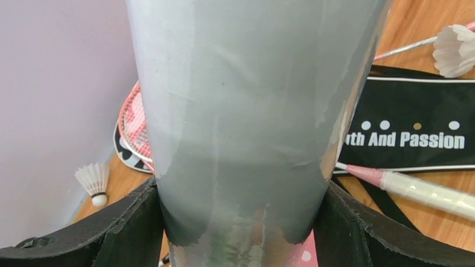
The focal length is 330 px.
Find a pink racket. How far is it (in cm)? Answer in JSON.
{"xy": [132, 122], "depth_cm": 62.5}
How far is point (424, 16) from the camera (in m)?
0.488
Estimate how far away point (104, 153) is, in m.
0.684
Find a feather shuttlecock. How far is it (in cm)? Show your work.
Location: (92, 174)
Edges: (86, 190), (108, 175)
Span in the image = sqrt((108 - 86)**2 + (190 - 175)**2) = 27 px
Actual span ~ 4.8 cm
Depth = focal length * actual span / span in the image = 330 * 4.8 / 27 = 58.7 cm
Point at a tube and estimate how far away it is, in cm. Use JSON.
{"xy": [256, 34], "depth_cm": 6.2}
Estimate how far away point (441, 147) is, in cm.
37.7
